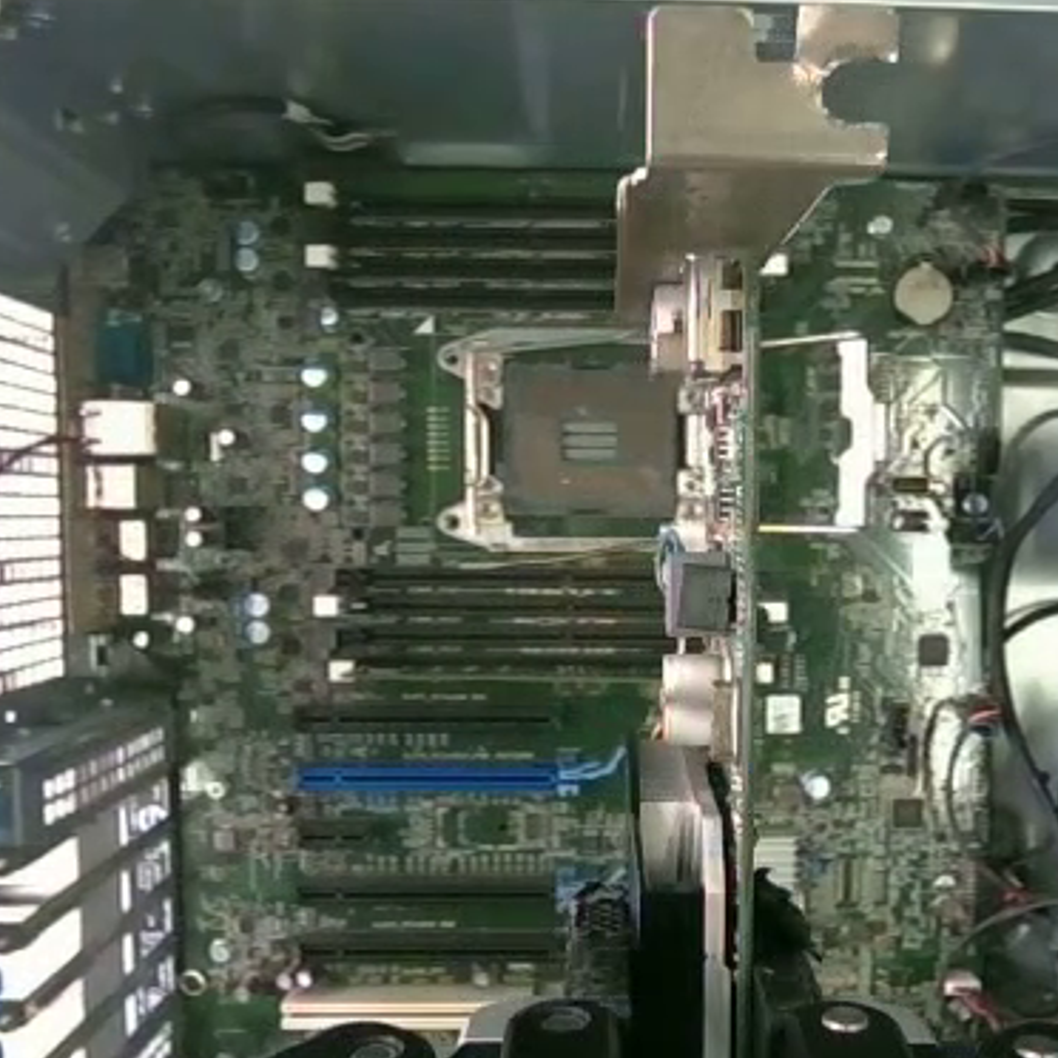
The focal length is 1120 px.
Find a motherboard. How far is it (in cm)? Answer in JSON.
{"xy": [408, 493], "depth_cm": 38.2}
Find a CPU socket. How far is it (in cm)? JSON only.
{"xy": [573, 430], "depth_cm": 38.2}
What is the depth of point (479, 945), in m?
0.39
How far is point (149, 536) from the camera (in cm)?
37.0
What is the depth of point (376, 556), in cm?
38.4
